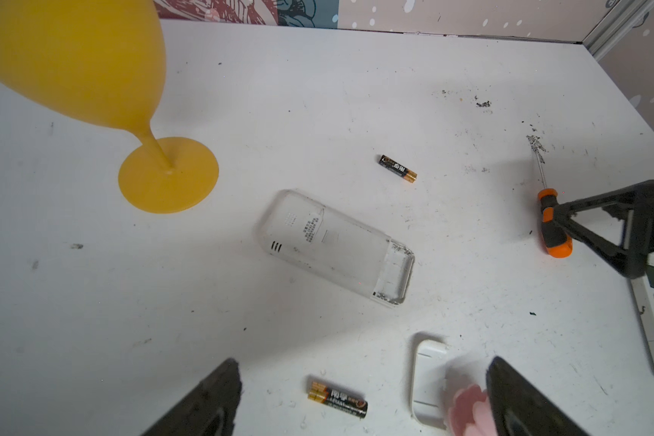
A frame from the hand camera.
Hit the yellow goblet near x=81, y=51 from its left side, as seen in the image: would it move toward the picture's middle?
Yes.

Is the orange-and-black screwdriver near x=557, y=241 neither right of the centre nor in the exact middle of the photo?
No.

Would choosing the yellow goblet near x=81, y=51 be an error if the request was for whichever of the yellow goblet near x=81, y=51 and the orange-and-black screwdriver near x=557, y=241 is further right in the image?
Yes.

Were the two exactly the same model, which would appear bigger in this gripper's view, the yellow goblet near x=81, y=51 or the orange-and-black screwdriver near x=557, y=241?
The yellow goblet.

